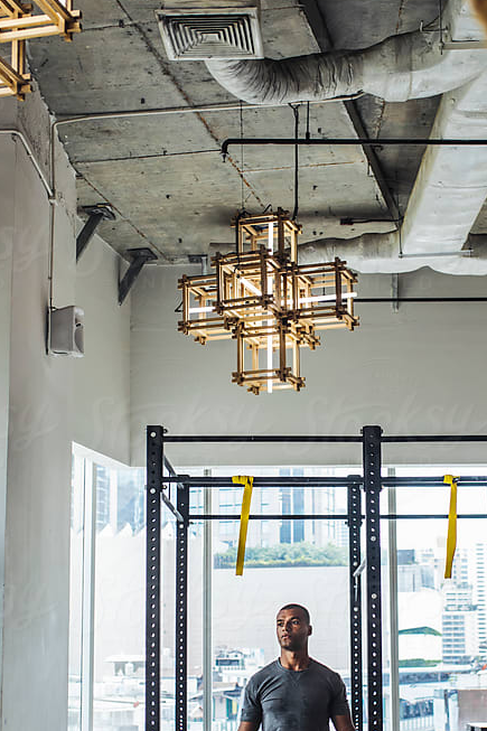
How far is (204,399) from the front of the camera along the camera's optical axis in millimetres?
9701

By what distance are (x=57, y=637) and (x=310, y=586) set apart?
3.25 m

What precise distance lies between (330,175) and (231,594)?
3.92 metres

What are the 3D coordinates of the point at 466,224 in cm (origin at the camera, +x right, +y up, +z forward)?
(153, 96, 737)

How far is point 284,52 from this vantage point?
6206 mm

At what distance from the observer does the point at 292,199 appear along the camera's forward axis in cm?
848

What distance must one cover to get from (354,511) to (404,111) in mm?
2636

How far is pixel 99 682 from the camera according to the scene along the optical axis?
368 inches

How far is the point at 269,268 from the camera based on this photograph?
5.69m

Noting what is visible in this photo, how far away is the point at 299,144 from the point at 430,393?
304 cm

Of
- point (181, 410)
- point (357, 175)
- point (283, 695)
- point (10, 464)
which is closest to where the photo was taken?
point (283, 695)

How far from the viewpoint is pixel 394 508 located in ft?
31.6

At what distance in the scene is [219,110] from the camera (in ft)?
23.0

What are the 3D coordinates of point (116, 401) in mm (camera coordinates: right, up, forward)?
(-1099, -318, 9385)

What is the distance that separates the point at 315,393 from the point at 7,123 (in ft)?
13.6

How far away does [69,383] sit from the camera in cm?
756

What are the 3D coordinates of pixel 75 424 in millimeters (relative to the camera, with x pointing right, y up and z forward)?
(-1293, -463, 8311)

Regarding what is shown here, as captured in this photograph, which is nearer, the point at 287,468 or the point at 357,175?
the point at 357,175

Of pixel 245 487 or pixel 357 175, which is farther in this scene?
pixel 357 175

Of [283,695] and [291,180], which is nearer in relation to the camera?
[283,695]

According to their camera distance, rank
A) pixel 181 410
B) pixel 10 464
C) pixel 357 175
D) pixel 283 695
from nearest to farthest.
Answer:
pixel 283 695 → pixel 10 464 → pixel 357 175 → pixel 181 410

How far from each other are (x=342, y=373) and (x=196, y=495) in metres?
1.95

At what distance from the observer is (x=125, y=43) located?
6242 mm
